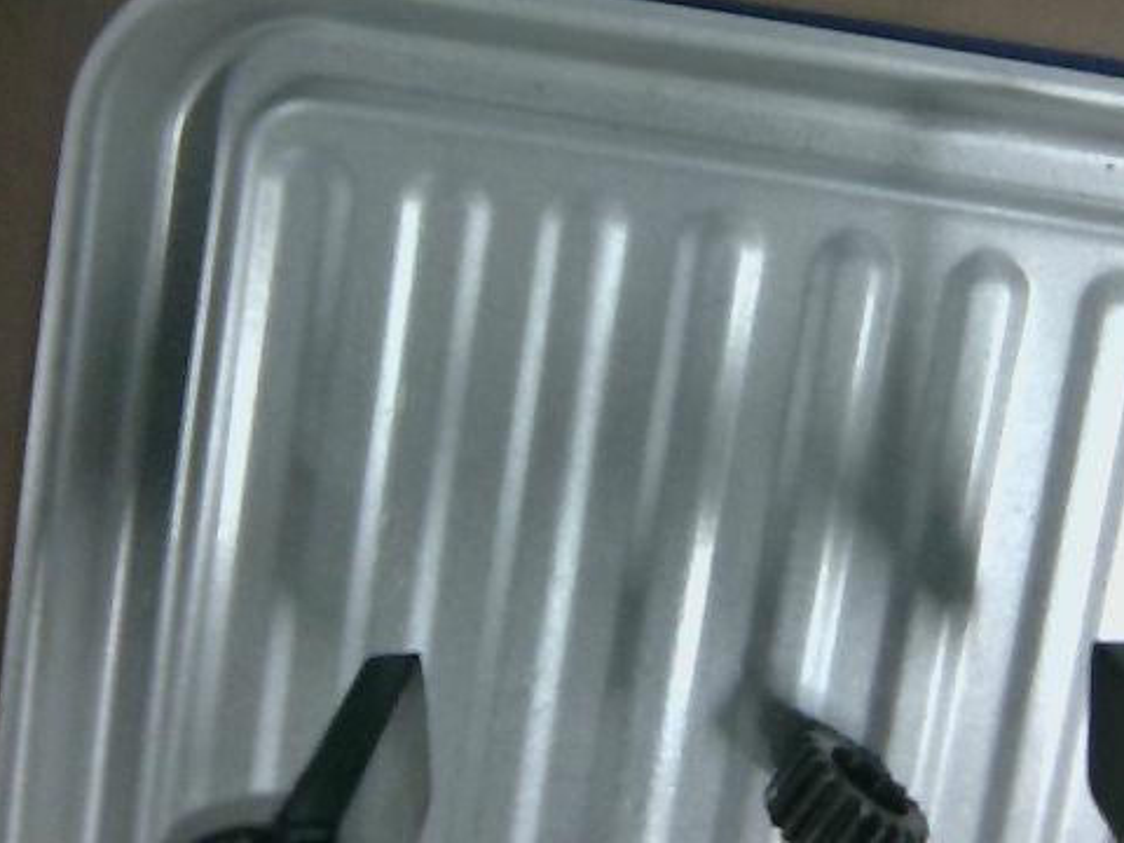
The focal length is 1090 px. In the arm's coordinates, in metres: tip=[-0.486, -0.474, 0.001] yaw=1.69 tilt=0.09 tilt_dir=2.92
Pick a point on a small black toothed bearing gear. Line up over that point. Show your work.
Small black toothed bearing gear: at (834, 794)
Going straight down, the gripper lands at: (746, 660)
Offset right in the image: about 0.009 m
Offset up in the image: about -0.013 m
Image right, in the arm's axes = (cos(yaw), sin(yaw)) = (cos(1.69), sin(1.69)) = (-0.119, 0.993)
Image up, in the arm's axes = (-sin(yaw), cos(yaw)) = (-0.993, -0.119)
Move = offset right * image right + offset up * image up = 0.009 * (-0.119, 0.993) + (-0.013) * (-0.993, -0.119) = (0.012, 0.010) m
Goal = tip + move = (-0.486, -0.474) + (0.012, 0.010) = (-0.474, -0.464) m
Distance to move = sqrt(0.012^2 + 0.010^2) = 0.016 m
Lined up before the move (within 0.02 m)? 0.016 < 0.02, so yes
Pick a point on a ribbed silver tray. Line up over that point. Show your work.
Ribbed silver tray: at (642, 361)
Going straight down, the gripper lands at: (746, 660)
Offset right in the image: about -0.015 m
Offset up in the image: about 0.046 m
Image right, in the arm's axes = (cos(yaw), sin(yaw)) = (cos(1.69), sin(1.69)) = (-0.119, 0.993)
Image up, in the arm's axes = (-sin(yaw), cos(yaw)) = (-0.993, -0.119)
Move = offset right * image right + offset up * image up = -0.015 * (-0.119, 0.993) + 0.046 * (-0.993, -0.119) = (-0.044, -0.020) m
Goal = tip + move = (-0.486, -0.474) + (-0.044, -0.020) = (-0.530, -0.494) m
Distance to move = sqrt((-0.044)^2 + (-0.020)^2) = 0.048 m
Lined up before the move (within 0.02 m)? 0.048 >= 0.02, so no
